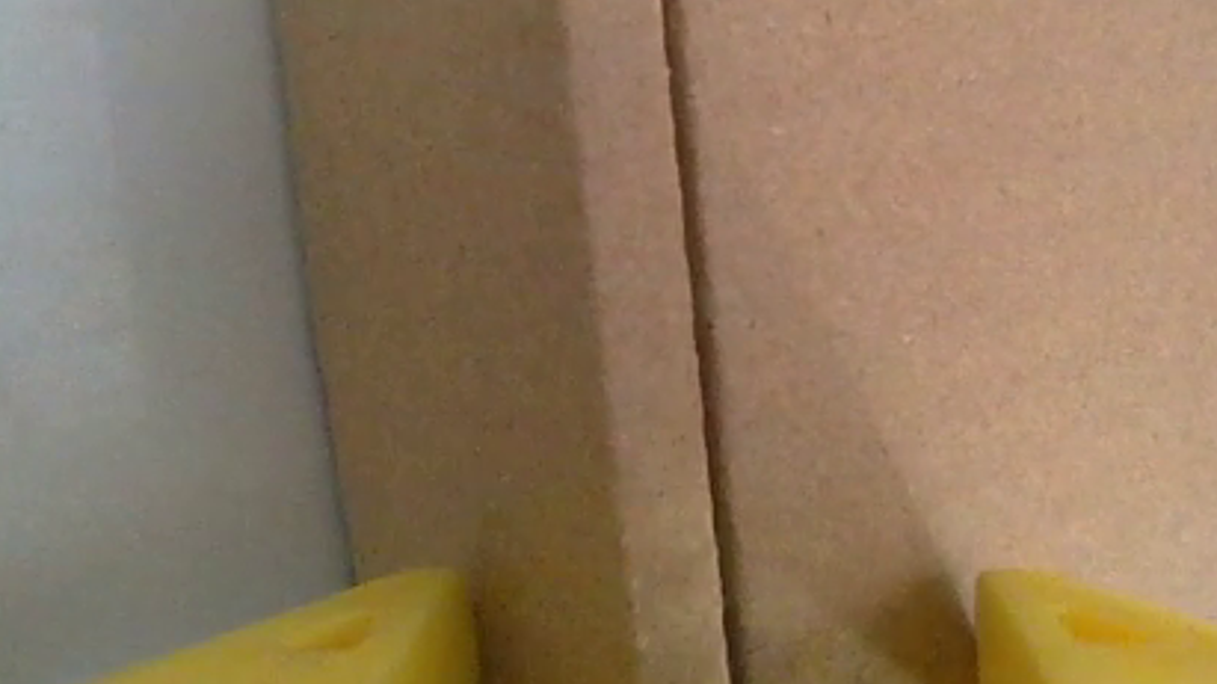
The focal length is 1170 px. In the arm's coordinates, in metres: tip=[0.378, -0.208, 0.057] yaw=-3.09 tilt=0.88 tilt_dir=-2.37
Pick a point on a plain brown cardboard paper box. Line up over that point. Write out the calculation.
Plain brown cardboard paper box: pixel (910, 122)
Where the gripper would land: (716, 630)
Offset right in the image: about 0.010 m
Offset up in the image: about 0.041 m
Image right, in the arm's axes = (cos(yaw), sin(yaw)) = (cos(-3.09), sin(-3.09)) = (-0.999, -0.052)
Image up, in the arm's axes = (-sin(yaw), cos(yaw)) = (0.052, -0.999)
Move = offset right * image right + offset up * image up = 0.010 * (-0.999, -0.052) + 0.041 * (0.052, -0.999) = (-0.008, -0.041) m
Goal = tip + move = (0.378, -0.208) + (-0.008, -0.041) = (0.370, -0.249) m
Distance to move = sqrt((-0.008)^2 + (-0.041)^2) = 0.042 m
Lined up already (within 0.02 m)? 0.042 >= 0.02, so no
